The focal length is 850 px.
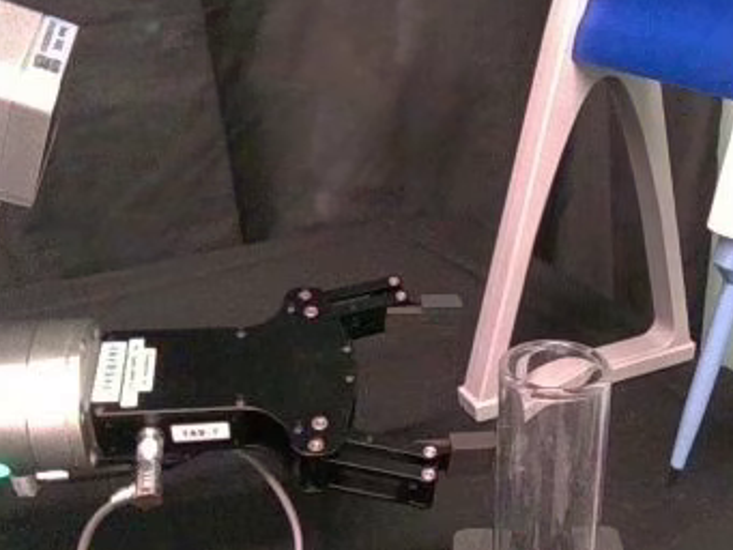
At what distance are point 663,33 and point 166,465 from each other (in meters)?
0.29

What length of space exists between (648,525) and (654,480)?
0.04m

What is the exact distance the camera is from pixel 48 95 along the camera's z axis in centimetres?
23.1

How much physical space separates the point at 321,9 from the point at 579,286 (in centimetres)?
31.8

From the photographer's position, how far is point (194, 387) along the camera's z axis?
328mm

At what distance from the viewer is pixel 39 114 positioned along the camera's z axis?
0.758ft

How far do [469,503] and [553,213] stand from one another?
50.5cm

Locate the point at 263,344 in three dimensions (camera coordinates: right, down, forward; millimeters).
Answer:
(-40, 28, 347)

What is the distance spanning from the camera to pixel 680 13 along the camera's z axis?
0.37m

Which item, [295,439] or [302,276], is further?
[302,276]

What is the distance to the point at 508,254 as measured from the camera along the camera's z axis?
0.48m

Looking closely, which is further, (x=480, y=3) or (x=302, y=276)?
(x=480, y=3)

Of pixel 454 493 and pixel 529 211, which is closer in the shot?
pixel 454 493

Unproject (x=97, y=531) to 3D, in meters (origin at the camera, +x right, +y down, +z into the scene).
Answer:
(-0.130, 0.126, 0.428)

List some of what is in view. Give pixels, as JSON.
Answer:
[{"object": "test tube", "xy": [549, 505]}]

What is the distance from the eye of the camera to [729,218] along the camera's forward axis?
29.7 cm

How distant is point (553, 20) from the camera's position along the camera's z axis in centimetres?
44.7

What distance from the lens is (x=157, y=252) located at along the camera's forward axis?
74.5 centimetres
